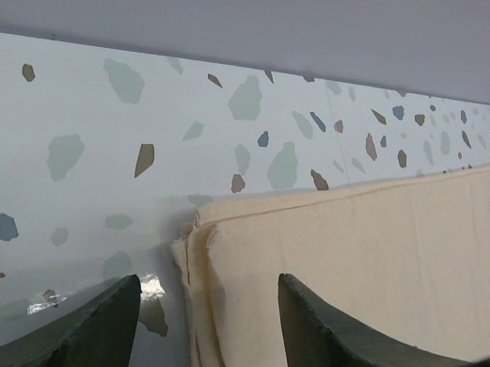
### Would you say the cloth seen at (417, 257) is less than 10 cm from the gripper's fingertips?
no

